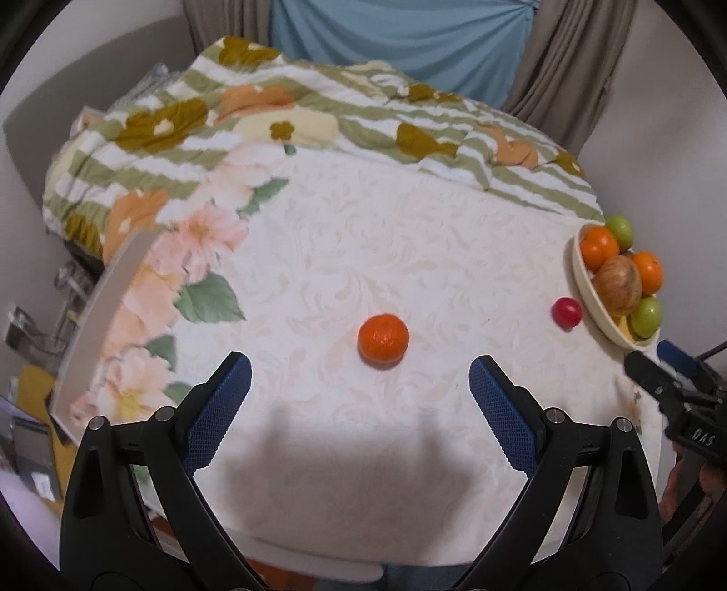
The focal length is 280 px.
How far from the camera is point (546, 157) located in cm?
79.2

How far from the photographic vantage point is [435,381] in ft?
0.651

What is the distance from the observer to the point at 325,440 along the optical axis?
16.7cm

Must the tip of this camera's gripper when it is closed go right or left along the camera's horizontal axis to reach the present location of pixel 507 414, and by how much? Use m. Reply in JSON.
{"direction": "right", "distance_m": 0.048}

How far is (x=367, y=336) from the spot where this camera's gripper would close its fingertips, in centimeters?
5.6

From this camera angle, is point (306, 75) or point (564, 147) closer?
point (306, 75)

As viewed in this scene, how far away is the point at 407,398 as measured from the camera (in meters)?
0.190

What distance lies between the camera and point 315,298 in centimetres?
22.5

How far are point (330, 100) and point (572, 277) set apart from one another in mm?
814

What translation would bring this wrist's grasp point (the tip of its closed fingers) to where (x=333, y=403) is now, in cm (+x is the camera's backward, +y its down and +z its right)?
(-5.2, 5.4, -2.0)

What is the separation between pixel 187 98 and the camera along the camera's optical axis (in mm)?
656

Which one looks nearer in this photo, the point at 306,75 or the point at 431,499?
the point at 431,499

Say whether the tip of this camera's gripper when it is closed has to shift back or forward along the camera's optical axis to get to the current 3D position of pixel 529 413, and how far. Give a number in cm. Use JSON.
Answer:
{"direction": "back", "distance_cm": 6.4}

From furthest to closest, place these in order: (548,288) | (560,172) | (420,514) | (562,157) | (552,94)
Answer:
(552,94) → (562,157) → (560,172) → (548,288) → (420,514)

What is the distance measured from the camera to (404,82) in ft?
3.026

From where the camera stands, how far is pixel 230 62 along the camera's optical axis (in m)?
0.706

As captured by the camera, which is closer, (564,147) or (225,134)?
(225,134)

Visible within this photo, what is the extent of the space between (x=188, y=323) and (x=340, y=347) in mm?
128

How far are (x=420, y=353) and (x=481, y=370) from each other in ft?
0.372

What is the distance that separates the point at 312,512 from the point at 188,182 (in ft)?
2.231

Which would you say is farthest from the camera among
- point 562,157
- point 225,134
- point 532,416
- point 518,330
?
point 562,157

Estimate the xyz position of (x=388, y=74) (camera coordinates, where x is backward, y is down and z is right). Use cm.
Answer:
(-92.6, -83.5, 10.7)

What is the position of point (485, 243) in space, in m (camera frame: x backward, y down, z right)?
(-0.282, -0.037, 0.134)

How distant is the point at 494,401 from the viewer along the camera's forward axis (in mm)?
85

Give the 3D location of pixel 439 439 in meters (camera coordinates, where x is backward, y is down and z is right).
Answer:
(-0.174, 0.117, 0.056)

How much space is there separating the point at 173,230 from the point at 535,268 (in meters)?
0.395

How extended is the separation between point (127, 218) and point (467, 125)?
1.023 m
